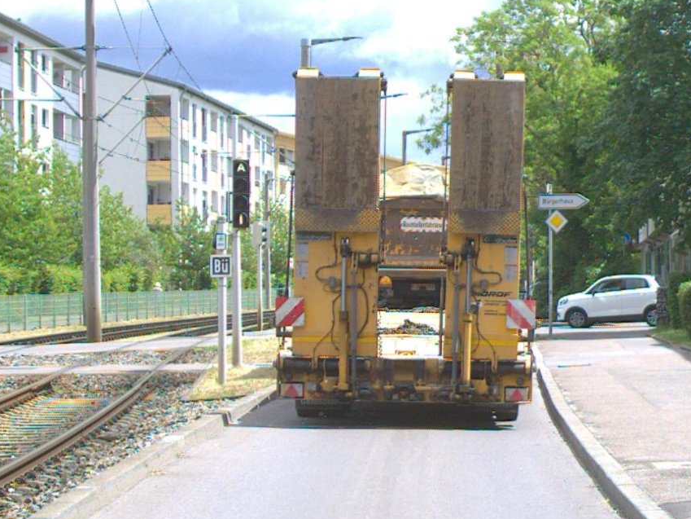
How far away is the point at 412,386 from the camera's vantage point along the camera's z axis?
27187mm

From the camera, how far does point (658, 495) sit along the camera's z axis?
17.6 meters

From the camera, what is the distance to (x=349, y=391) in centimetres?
2717

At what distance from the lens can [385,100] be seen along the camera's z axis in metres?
27.0

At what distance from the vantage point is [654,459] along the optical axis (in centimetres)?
2098

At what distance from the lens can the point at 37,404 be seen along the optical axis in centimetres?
3494

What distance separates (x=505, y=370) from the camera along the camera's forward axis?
27075 millimetres

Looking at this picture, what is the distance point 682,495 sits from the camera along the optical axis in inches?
699
